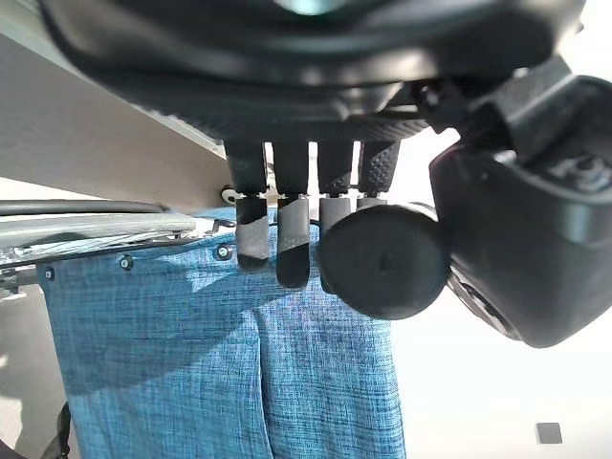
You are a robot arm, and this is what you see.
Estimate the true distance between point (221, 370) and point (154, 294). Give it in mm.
The real-world distance between point (221, 370) and point (154, 294) is approximately 85 mm.
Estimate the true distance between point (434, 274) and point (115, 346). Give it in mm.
The real-world distance between point (434, 274) and point (115, 346) is approximately 282 mm.
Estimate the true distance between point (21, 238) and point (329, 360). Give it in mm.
The real-world distance between point (21, 238) and point (329, 360) is approximately 197 mm.
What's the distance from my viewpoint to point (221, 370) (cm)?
The camera sees point (221, 370) at a depth of 23.7 cm.
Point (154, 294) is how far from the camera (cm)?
From where the picture was taken, point (154, 294) is about 24.3 cm away.
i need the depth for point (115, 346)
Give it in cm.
Seen from the camera, point (115, 346) lies at a depth of 24.9 cm.
